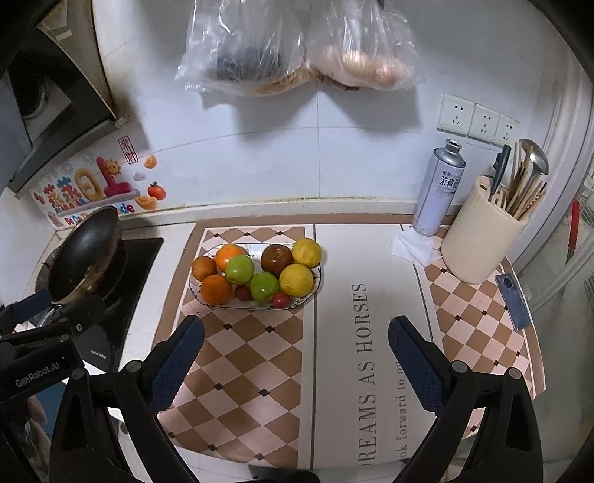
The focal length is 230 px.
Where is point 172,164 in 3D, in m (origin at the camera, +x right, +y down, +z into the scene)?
(-0.304, -0.216, 0.472)

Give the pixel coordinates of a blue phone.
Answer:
(512, 301)

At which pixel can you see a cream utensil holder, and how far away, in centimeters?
(479, 242), 34.9 centimeters

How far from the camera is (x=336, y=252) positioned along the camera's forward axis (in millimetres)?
504

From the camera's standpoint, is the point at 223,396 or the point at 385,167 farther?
the point at 385,167

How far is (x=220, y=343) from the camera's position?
38.9 centimetres

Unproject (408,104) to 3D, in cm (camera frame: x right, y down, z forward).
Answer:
(22.4, -29.5, 34.8)

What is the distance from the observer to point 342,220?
566 mm

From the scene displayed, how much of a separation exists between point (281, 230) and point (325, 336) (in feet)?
0.92

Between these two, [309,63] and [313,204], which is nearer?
[309,63]

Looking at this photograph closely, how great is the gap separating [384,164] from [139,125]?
1.905 feet

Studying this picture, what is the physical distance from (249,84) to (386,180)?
38.2 centimetres

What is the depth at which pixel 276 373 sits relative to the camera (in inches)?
13.83

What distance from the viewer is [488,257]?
350 mm

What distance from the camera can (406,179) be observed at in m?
0.49

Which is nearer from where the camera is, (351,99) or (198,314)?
(351,99)

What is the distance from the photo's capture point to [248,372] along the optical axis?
353 millimetres

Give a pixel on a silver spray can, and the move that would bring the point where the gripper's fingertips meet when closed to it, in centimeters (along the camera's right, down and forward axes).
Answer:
(439, 187), offset (30.7, -17.6, 28.0)

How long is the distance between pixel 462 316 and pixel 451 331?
0.160 feet

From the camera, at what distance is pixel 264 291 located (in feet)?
1.30

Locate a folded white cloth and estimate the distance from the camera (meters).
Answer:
[412,246], 0.480 meters
